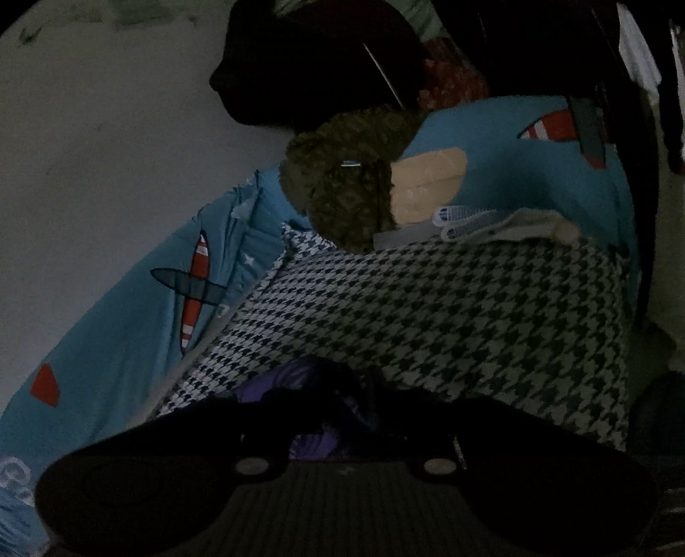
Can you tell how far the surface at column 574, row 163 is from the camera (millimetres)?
283 millimetres
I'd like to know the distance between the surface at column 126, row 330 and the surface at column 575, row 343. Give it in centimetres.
55.1 centimetres
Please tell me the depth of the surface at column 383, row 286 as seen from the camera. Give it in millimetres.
386 millimetres
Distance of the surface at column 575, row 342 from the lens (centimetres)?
22.0 centimetres
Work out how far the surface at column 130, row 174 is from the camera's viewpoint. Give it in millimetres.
463 millimetres
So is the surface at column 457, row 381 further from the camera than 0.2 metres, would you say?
yes
